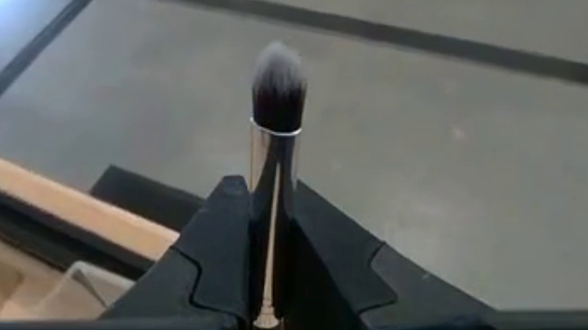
Point x=409, y=193 farther than point x=346, y=271 by? Tell me briefly. About 121 cm.
Point x=385, y=56 farther than point x=307, y=176 by? Tell me briefly. About 21 cm.
Please tell me the depth of point x=178, y=68 as seen from the camera. Tell me briefly. The camera is 154 cm from point x=178, y=68.
What is the distance between the camera and point x=404, y=107? Tell me briefly. Somewhere near 142 cm.
